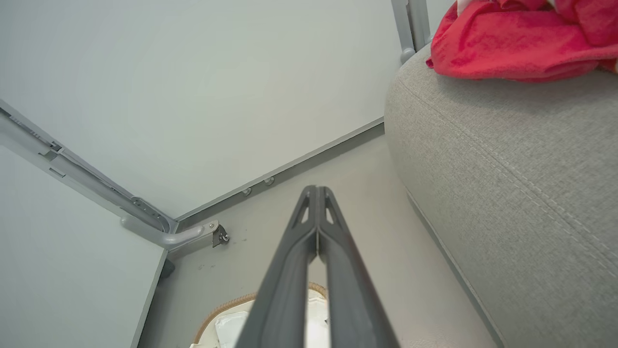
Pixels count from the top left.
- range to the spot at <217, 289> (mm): 679
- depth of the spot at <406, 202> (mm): 581
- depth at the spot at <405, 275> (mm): 477
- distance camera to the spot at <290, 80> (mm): 621
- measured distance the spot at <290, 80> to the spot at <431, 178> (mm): 458
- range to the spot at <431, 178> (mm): 291
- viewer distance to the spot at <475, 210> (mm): 223
